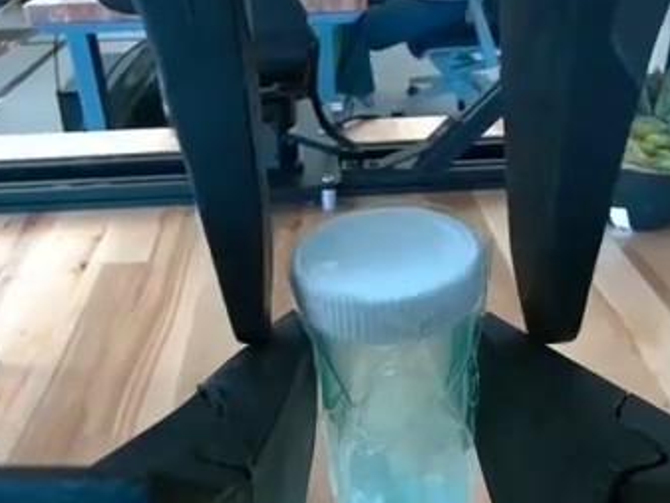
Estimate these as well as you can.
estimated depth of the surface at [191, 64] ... 83 millimeters
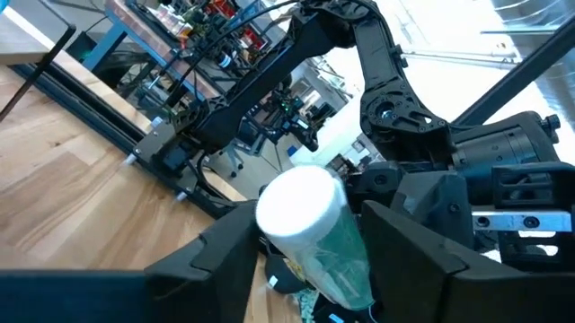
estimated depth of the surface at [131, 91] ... 2298 millimeters
